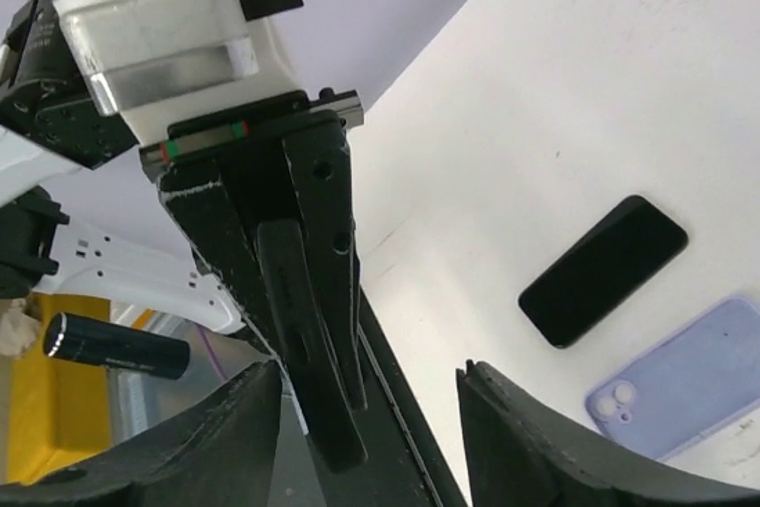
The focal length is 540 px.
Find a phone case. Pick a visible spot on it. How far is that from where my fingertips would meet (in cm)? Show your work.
Where the fingertips would meet: at (370, 370), depth ≈ 14.9 cm
Phone case: at (731, 360), depth ≈ 39.9 cm
Ahead = object depth − fingertip depth = 39.9 − 14.9 = 25.0 cm
Right of the fingertips ≈ 26.7 cm
Down from the fingertips ≈ 2.3 cm
Straight-line distance = √(ahead² + right² + down²) = √(25.0² + 26.7² + 2.3²) = 36.6 cm
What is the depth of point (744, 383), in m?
0.390
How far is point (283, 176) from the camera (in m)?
0.199
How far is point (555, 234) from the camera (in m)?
0.522
